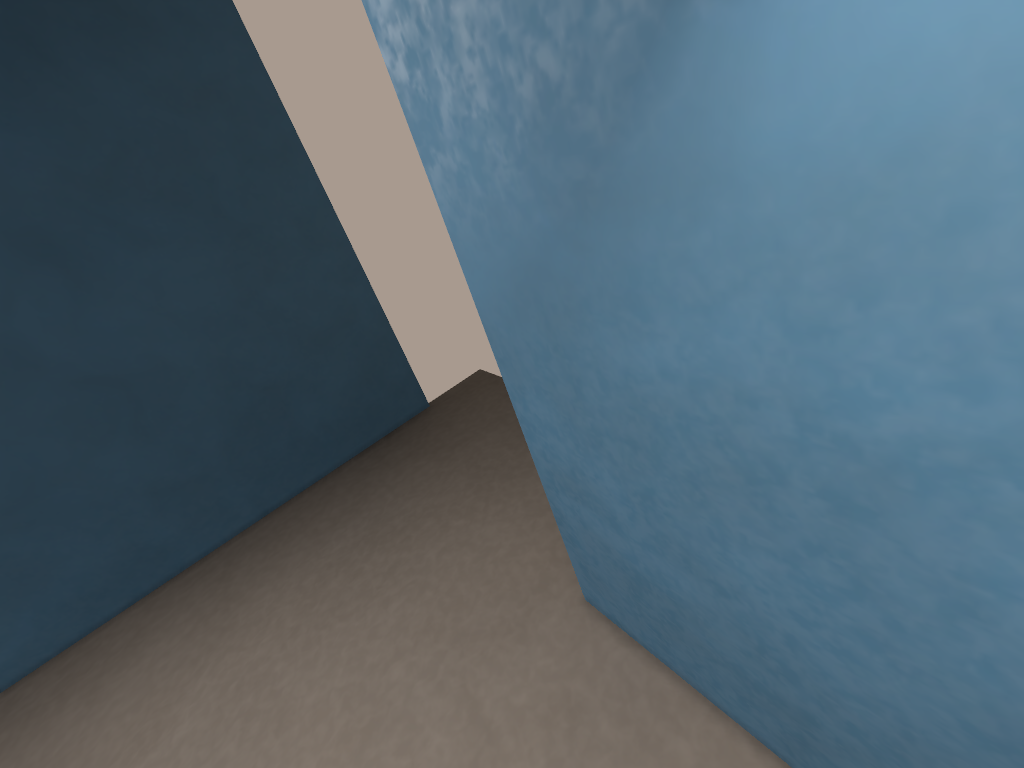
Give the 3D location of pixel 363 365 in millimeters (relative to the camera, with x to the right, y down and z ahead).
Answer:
(-938, -117, 2809)

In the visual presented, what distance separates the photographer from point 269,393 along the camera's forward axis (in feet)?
8.246

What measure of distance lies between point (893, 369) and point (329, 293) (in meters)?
2.633

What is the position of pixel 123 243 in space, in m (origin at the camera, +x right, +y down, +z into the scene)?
(-1.749, -0.633, 2.003)

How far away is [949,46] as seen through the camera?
31.0 centimetres

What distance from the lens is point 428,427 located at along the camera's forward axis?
9.632 feet

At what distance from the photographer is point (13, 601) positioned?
205.3 cm

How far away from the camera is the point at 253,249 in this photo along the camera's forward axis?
7.578 feet

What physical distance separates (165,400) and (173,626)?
1.086 metres

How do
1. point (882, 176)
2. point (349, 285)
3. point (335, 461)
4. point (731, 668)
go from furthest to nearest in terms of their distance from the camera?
point (335, 461), point (349, 285), point (731, 668), point (882, 176)

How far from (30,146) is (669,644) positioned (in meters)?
2.941

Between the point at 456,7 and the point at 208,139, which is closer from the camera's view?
the point at 456,7

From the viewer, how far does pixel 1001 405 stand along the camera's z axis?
39.5cm

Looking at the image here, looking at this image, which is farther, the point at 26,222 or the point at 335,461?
the point at 335,461

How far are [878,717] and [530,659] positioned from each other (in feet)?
3.264

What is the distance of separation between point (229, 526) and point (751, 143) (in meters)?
2.997

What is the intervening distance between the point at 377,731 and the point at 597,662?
75.0cm

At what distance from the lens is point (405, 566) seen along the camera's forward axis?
78.50 inches

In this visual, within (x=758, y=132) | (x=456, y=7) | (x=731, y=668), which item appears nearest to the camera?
(x=758, y=132)

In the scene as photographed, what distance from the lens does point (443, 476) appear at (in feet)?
8.047

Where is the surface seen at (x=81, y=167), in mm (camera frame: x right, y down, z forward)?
(-1810, -910, 1871)

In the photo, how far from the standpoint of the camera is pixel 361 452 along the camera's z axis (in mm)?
2929
